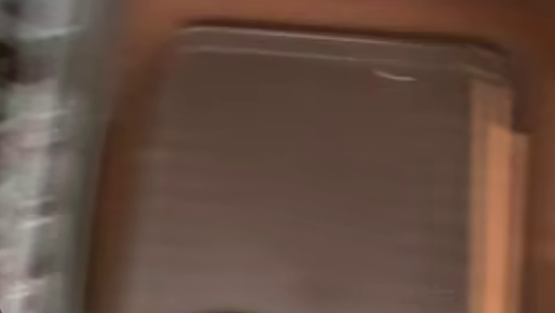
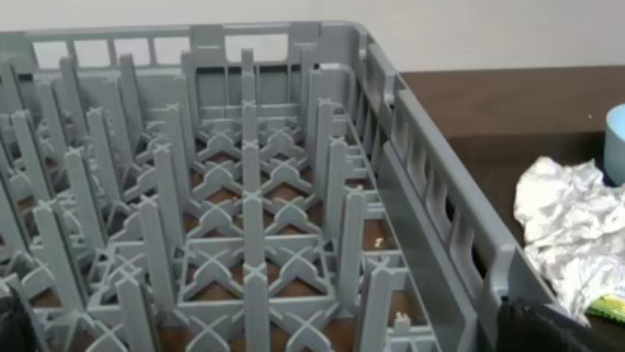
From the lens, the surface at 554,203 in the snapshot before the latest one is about 16.3 in away.
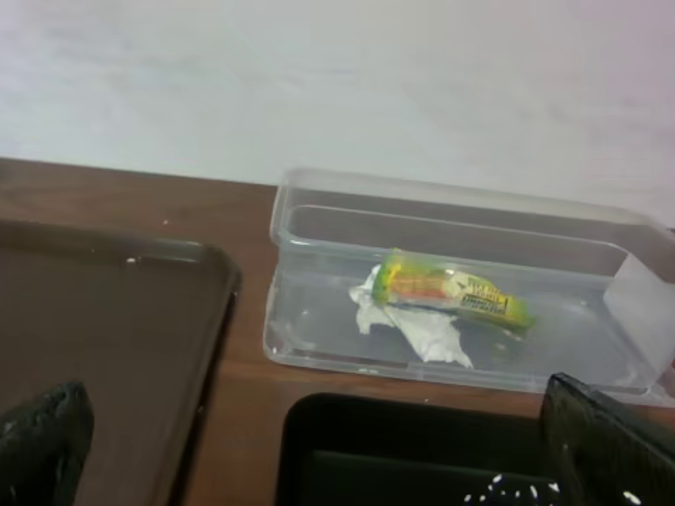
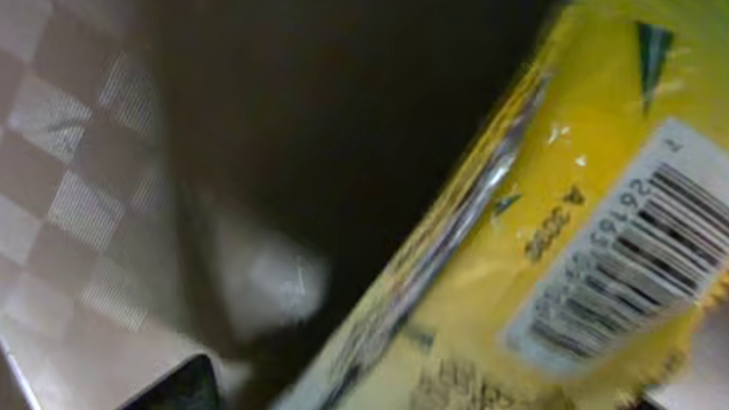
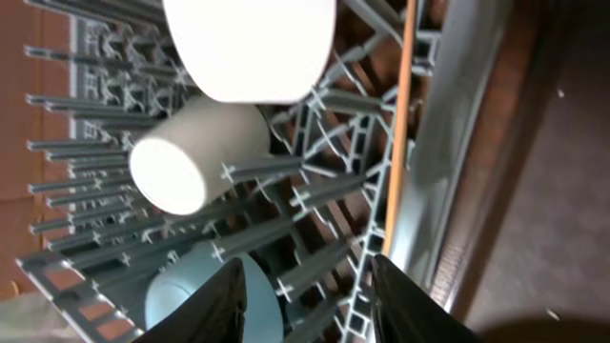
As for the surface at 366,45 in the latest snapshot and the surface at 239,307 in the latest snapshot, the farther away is the surface at 366,45 in the latest snapshot.
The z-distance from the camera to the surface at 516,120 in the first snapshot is 16.6 in.
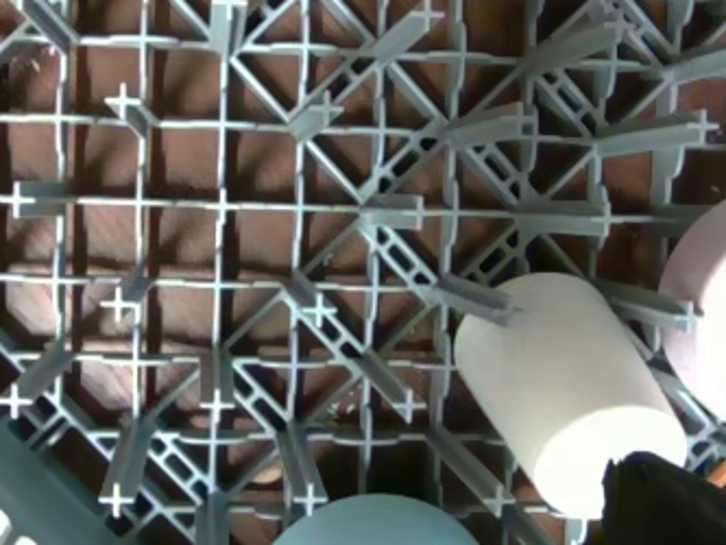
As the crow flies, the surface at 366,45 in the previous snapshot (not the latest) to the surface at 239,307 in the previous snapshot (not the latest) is 7.5 in.
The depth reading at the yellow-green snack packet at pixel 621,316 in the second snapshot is 11.8 in.
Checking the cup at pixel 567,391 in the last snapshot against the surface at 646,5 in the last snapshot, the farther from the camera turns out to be the surface at 646,5 in the last snapshot.
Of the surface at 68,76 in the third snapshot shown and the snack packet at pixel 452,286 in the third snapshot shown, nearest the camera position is the snack packet at pixel 452,286 in the third snapshot shown.
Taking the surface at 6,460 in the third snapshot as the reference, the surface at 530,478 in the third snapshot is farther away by 8.5 in.
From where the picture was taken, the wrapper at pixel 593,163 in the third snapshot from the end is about 2.4 in away.
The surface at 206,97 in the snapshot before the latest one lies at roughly 9.2 in from the camera.
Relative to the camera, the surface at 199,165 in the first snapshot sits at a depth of 17.5 in.
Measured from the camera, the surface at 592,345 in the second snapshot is 3.0 in away.
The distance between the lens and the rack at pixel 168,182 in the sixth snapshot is 13.1 in.
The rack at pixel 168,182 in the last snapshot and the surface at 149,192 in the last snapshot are 0.4 in apart.
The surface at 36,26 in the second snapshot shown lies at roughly 21.3 in from the camera.
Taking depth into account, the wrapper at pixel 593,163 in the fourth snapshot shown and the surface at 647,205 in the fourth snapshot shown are 0.3 in apart.
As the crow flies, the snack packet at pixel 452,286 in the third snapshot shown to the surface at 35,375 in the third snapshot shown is 11.9 in.
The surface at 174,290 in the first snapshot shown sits 17.0 in from the camera.
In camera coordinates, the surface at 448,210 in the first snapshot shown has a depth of 16.5 in.
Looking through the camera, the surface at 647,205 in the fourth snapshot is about 2.4 in away.
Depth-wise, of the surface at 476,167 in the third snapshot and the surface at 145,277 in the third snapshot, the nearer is the surface at 145,277 in the third snapshot.
